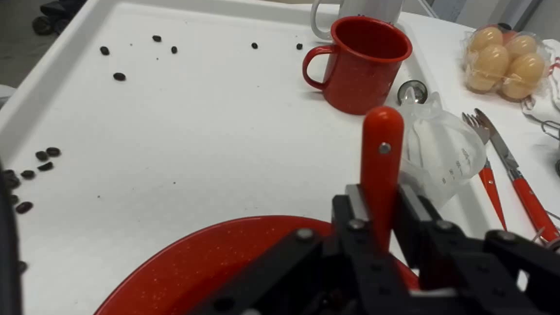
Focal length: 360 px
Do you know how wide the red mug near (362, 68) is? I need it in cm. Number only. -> 8.2
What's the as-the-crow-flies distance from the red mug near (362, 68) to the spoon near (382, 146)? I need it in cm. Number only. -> 23.6
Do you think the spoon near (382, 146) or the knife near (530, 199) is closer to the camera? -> spoon
